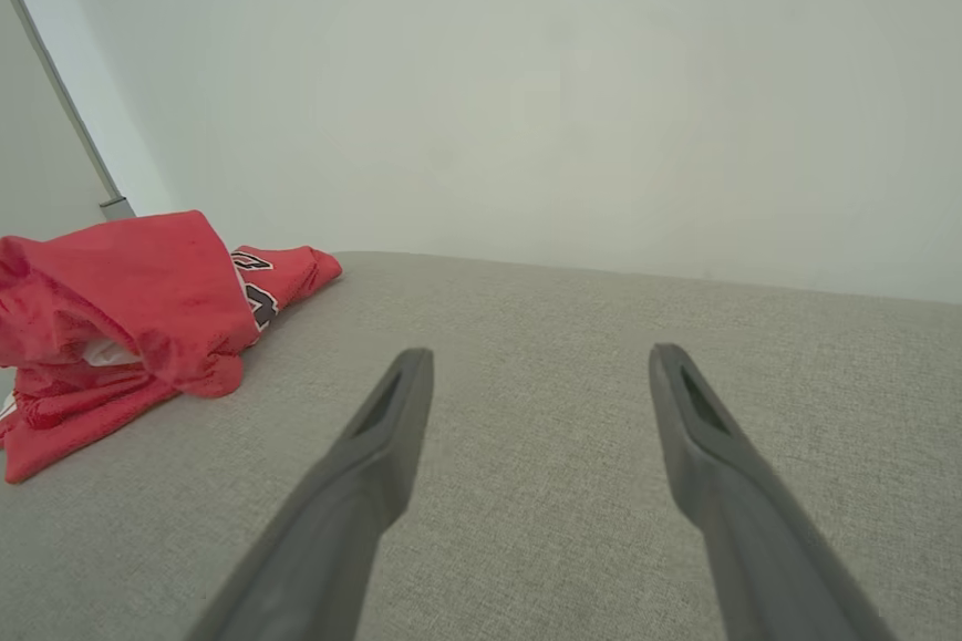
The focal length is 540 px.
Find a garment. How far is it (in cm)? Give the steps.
Pixel: (106, 318)
Edge pixels: (68, 235), (143, 413)
Size in the image = √((143 - 68)² + (413 - 235)²) = 193 px
Physical size ≈ 12.4 cm
Distance from the camera = focal length × physical size / size in the image = 540 × 12.4 / 193 = 34.7 cm
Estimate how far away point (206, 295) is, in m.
0.359
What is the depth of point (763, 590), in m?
0.064
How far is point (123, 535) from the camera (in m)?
0.262
